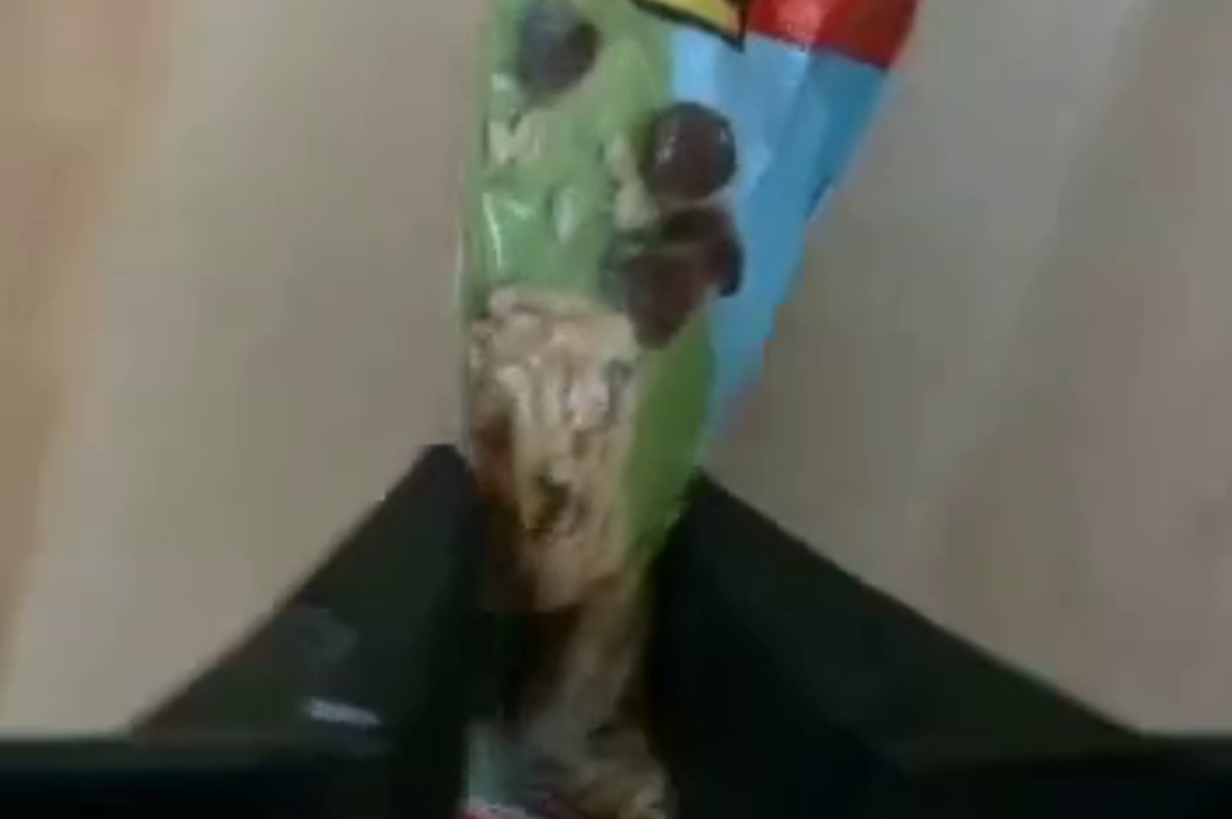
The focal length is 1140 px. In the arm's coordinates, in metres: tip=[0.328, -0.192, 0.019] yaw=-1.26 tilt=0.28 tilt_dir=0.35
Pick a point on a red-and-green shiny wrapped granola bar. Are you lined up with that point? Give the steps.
Red-and-green shiny wrapped granola bar: at (670, 187)
Where the gripper would land: (555, 499)
Error right in the picture ≈ 0.006 m
Error up in the picture ≈ 0.029 m
Picture right, in the arm's axes = (cos(yaw), sin(yaw)) = (cos(-1.26), sin(-1.26)) = (0.306, -0.952)
Picture up, in the arm's axes = (-sin(yaw), cos(yaw)) = (0.952, 0.306)
Move = error right × picture right + error up × picture up = 0.006 × (0.306, -0.952) + 0.029 × (0.952, 0.306) = (0.029, 0.003) m
Target = tip + move = (0.328, -0.192) + (0.029, 0.003) = (0.357, -0.189) m
Distance to move = √(0.029² + 0.003²) = 0.029 m
Lined up (within 0.02 m)? 0.029 ≥ 0.02, so no
